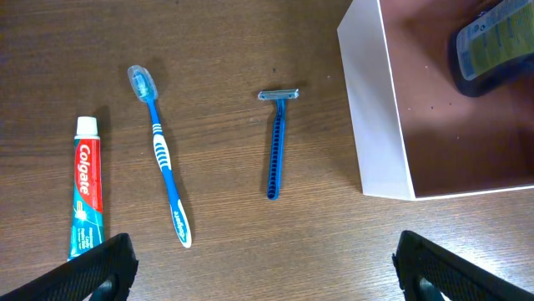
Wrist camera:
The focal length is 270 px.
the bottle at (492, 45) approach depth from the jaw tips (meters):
0.20
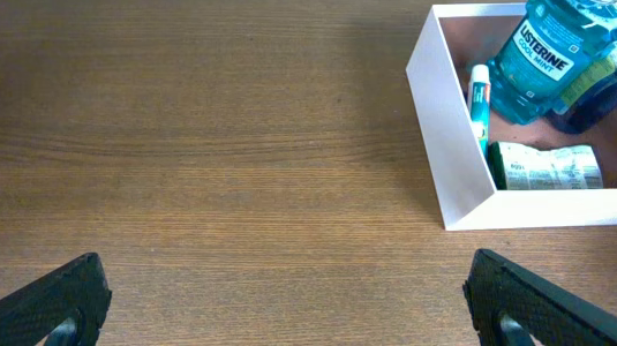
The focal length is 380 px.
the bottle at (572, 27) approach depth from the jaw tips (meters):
0.23
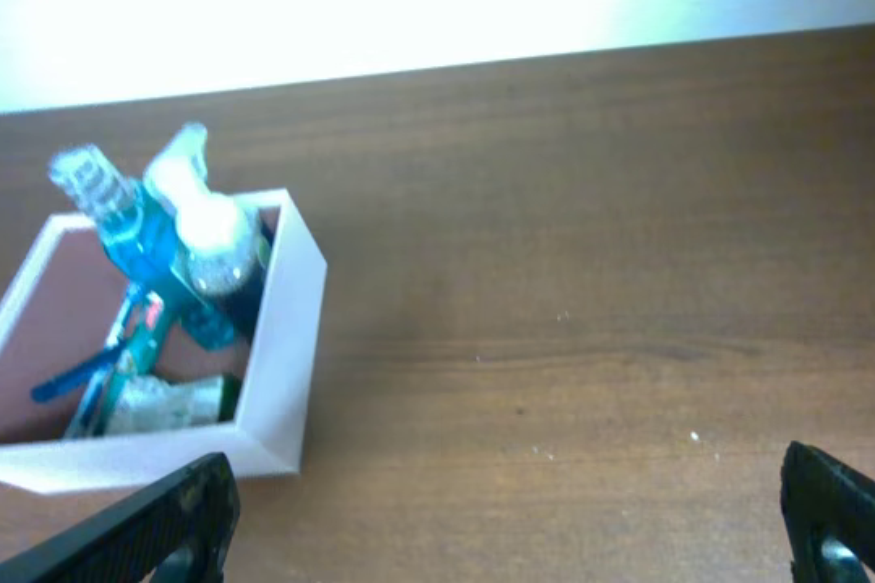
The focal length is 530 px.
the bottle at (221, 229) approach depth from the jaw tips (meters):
0.26
